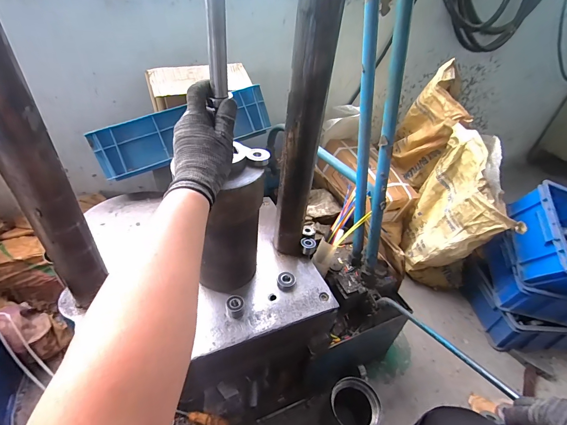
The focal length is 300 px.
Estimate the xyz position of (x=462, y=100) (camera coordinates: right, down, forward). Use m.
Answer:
(0.968, -0.605, 1.618)

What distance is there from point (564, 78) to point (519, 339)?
185.0 centimetres

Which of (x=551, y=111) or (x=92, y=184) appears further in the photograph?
(x=551, y=111)

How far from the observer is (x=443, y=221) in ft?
3.283

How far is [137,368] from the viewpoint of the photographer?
0.200 meters

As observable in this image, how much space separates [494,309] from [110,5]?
1.506 m

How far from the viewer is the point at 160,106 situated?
2.542 feet

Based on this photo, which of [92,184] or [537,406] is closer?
[537,406]

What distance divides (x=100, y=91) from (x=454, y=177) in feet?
3.787

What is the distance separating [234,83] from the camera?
2.619 feet

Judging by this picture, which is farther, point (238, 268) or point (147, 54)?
point (147, 54)

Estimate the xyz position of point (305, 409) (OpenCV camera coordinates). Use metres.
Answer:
(0.061, 0.558, 0.848)

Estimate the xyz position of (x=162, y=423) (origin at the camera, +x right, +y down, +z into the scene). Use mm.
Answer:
(-86, 151, 214)

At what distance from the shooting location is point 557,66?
5.818 feet

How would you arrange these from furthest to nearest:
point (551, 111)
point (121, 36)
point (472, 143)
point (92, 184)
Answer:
point (551, 111) → point (92, 184) → point (472, 143) → point (121, 36)

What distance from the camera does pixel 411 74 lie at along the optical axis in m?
1.375

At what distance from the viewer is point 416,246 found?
1.111m

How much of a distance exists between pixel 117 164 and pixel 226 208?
1.402ft

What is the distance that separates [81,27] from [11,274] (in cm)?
70.2

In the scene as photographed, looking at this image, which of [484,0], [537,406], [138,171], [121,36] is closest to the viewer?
[537,406]

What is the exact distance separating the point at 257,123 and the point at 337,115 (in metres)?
0.480

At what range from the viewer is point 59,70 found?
832 millimetres

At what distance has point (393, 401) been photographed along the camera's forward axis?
0.875m
